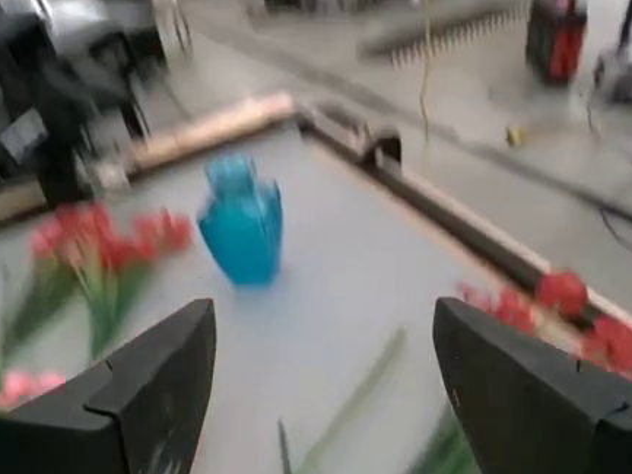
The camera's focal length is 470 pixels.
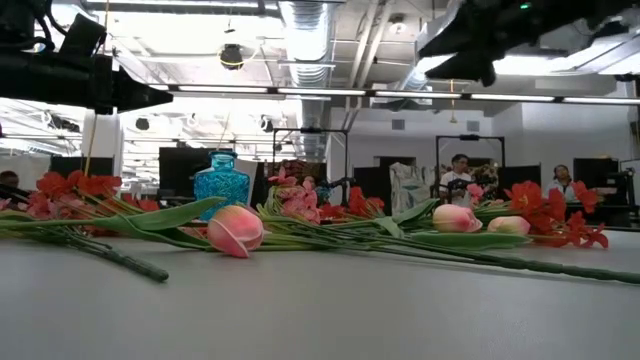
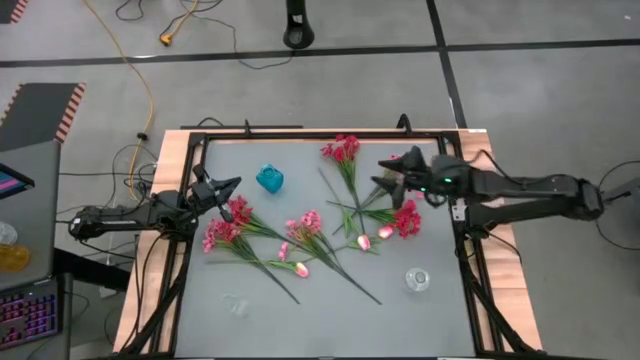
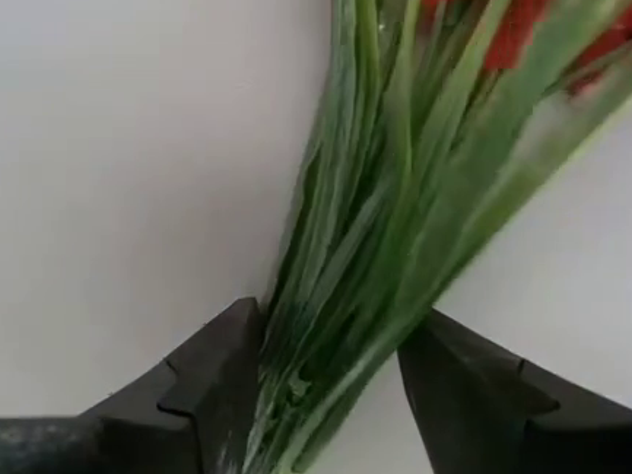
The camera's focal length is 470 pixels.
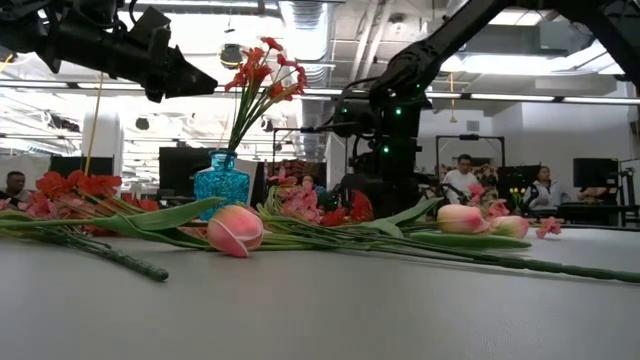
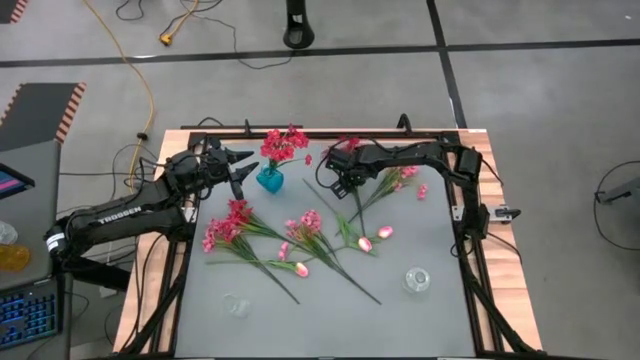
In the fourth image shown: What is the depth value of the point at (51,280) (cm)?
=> 10.1 cm.
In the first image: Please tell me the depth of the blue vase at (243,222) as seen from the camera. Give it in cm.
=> 44.1 cm.
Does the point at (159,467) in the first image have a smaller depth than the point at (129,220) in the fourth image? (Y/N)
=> Y.
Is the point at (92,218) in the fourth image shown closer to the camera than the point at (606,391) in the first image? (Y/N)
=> N.
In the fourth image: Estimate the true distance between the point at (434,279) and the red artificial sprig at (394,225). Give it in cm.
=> 1.5 cm.
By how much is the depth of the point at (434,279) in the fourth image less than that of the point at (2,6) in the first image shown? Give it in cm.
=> 33.3 cm.
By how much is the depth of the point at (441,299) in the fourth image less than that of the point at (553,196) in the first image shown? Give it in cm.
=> 217.5 cm.
